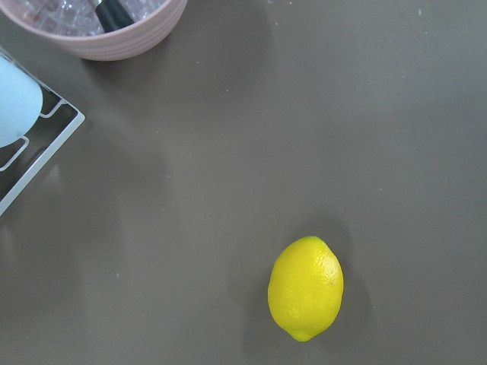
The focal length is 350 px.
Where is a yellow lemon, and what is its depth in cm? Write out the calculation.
Pixel: (305, 290)
Edge pixels: (275, 319), (335, 259)
Apparent span = √((335 - 275)² + (319 - 259)²) = 85 px
Real span ≈ 7.7 cm
Depth = focal length · real span / apparent span = 350 · 7.7 / 85 = 31.7 cm
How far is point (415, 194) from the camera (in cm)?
38.0
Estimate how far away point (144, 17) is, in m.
0.349
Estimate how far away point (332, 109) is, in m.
0.399
